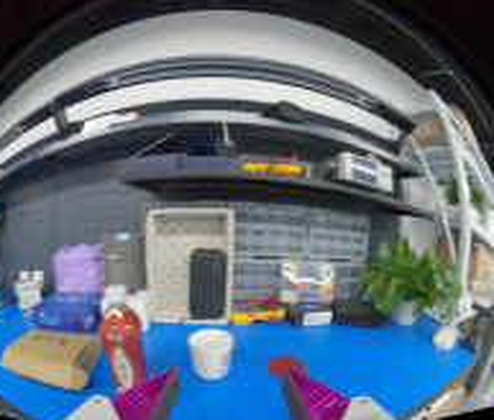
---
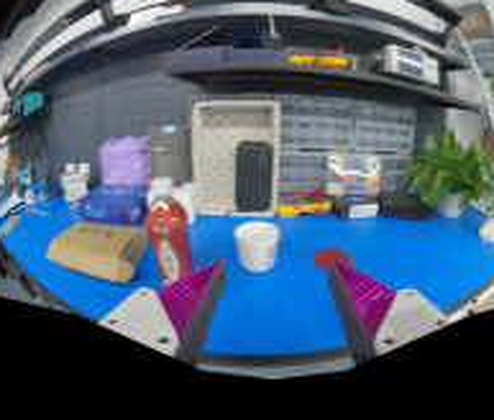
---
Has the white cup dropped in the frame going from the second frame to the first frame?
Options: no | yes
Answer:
yes
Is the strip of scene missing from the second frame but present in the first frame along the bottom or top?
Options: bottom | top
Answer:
top
